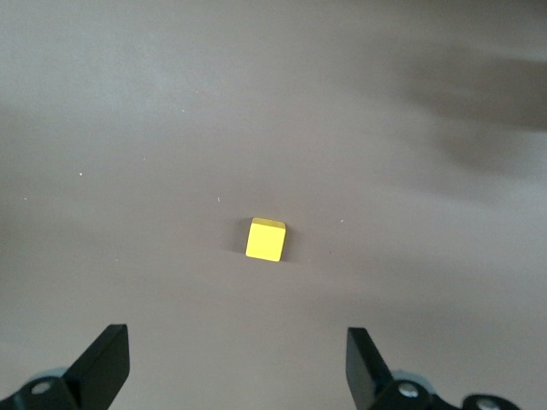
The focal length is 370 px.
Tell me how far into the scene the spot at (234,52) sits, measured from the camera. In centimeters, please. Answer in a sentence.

The z-distance from the camera to the spot at (234,52) is 54.3 centimeters.

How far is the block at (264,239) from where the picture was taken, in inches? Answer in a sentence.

The z-distance from the camera to the block at (264,239) is 20.9 inches.

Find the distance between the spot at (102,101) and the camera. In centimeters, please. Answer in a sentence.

From the lens, the spot at (102,101) is about 55.9 centimeters away.

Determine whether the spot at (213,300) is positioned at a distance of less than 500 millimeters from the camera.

No.

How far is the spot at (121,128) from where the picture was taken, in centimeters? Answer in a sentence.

The spot at (121,128) has a depth from the camera of 56.4 centimeters.

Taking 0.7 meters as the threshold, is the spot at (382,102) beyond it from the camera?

No.

